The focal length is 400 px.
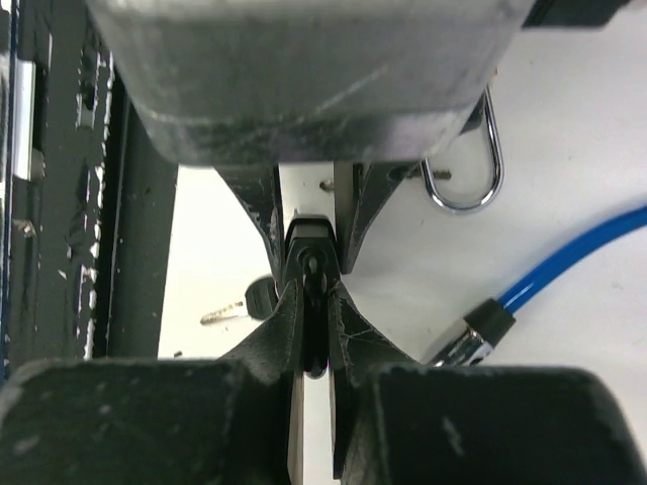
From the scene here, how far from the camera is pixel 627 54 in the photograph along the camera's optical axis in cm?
21.3

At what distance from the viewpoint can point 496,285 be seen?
240mm

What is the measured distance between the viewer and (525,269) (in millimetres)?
237

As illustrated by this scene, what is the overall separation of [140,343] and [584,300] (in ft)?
0.975

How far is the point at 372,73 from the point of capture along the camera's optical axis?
0.039m

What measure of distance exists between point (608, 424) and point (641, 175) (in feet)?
0.834

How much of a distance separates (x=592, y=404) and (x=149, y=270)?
27.8 cm

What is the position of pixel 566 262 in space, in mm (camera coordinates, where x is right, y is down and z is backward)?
(139, 11, -223)

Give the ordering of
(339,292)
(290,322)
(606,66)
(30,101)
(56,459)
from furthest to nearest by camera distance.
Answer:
(30,101) → (606,66) → (339,292) → (290,322) → (56,459)

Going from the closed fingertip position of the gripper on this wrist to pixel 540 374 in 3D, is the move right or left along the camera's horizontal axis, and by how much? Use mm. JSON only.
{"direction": "right", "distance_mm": 21}

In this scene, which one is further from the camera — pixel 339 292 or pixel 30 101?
pixel 30 101

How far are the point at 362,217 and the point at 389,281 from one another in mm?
99

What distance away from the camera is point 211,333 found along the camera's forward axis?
259 mm

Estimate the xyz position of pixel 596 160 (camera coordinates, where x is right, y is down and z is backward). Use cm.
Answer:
(15.7, -4.8, -22.4)

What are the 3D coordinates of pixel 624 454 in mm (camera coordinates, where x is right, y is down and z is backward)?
(24, 17, -31)

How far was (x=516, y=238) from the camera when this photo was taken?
234 mm

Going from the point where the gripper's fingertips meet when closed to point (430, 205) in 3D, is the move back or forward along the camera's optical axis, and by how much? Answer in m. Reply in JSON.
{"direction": "forward", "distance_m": 0.085}

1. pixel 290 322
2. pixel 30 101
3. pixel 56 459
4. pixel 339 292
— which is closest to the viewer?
pixel 56 459

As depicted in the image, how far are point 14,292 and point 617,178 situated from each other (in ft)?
1.256

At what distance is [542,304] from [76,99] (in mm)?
310

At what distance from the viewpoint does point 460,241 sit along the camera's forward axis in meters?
0.237

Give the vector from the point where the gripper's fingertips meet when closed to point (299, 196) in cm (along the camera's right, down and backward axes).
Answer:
(-1.2, -4.5, -8.9)

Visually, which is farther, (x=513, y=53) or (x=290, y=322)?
(x=513, y=53)

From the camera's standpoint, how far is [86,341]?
26.3 cm

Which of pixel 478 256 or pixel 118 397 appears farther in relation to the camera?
pixel 478 256

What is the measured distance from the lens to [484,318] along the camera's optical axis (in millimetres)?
226

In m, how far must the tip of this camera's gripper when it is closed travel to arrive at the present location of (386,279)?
0.103
